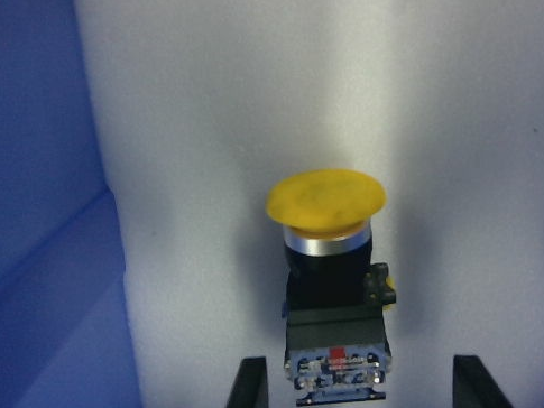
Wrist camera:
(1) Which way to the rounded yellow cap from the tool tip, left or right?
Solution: Left.
